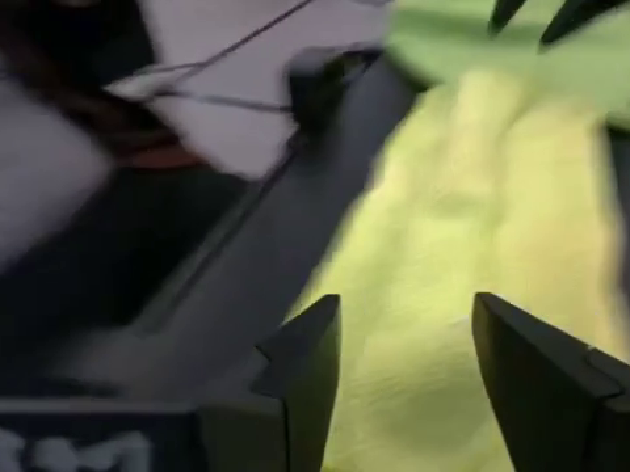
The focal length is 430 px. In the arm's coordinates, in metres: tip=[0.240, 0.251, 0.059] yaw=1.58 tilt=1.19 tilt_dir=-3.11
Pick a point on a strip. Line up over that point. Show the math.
Strip: at (495, 223)
Going straight down, the gripper lands at: (402, 417)
Gap right in the picture ≈ 0.053 m
Gap up in the picture ≈ 0.097 m
Picture right, in the arm's axes = (cos(yaw), sin(yaw)) = (cos(1.58), sin(1.58)) = (-0.009, 1.000)
Picture up, in the arm's axes = (-sin(yaw), cos(yaw)) = (-1.000, -0.009)
Move = gap right × picture right + gap up × picture up = 0.053 × (-0.009, 1.000) + 0.097 × (-1.000, -0.009) = (-0.097, 0.052) m
Goal = tip + move = (0.240, 0.251) + (-0.097, 0.052) = (0.143, 0.303) m
Length of the move = √((-0.097)² + 0.052²) = 0.110 m
Already lined up (within 0.02 m)? 0.110 ≥ 0.02, so no
